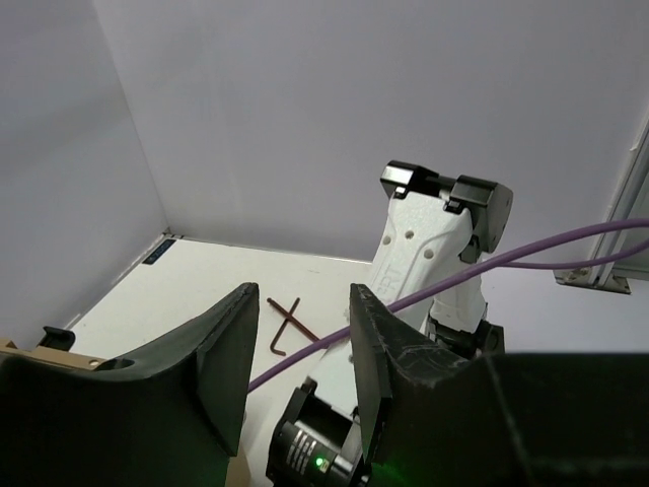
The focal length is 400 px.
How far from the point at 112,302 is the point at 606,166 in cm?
102.0

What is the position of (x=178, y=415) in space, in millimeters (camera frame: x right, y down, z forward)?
(-23, 28, 67)

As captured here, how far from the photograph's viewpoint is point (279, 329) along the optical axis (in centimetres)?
76.8

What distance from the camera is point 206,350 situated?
8.4 centimetres

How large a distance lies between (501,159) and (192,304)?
0.69 meters

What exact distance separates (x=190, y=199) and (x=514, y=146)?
2.521 ft

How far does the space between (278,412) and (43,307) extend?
1.772 feet

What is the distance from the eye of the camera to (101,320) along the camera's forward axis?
2.737 feet

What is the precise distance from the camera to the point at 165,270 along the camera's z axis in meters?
0.96

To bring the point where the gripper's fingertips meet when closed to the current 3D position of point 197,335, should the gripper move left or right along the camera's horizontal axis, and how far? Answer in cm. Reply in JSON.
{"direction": "left", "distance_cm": 2.3}

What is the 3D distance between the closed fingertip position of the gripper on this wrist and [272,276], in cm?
76.0

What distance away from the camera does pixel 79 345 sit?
2.565ft

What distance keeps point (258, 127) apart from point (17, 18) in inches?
17.79

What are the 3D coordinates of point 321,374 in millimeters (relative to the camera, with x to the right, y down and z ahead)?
(4, 96, 300)

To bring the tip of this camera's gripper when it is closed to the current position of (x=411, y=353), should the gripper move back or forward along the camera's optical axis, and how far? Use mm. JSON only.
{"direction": "back", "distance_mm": 68}

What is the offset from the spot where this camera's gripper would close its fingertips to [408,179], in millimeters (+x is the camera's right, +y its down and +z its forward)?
(81, -73, 179)

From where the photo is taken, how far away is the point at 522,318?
2.433 feet

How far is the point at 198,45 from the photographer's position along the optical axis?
800mm

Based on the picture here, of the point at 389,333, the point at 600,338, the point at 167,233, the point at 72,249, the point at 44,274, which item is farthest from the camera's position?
the point at 167,233

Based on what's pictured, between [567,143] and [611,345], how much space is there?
35.8cm

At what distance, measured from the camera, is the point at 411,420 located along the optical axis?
0.181 feet

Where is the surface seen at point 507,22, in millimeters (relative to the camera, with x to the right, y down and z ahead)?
(302, -355, 623)

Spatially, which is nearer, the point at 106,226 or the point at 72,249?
the point at 72,249

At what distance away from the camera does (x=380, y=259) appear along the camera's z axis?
1.048ft

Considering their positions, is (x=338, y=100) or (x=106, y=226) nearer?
(x=338, y=100)

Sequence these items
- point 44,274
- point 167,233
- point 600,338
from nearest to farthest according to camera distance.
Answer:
point 600,338 < point 44,274 < point 167,233
